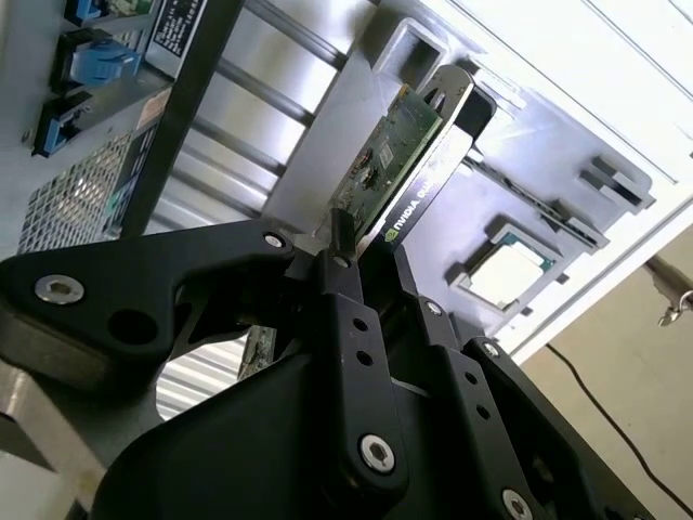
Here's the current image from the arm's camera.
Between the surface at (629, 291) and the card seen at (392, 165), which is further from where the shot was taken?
The surface at (629, 291), by depth.
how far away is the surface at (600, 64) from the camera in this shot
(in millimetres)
Roughly 251 mm.
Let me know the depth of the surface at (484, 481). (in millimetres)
The depth is 66 mm.
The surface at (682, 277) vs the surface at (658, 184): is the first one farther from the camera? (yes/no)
yes
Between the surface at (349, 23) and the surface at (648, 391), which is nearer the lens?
It's the surface at (349, 23).
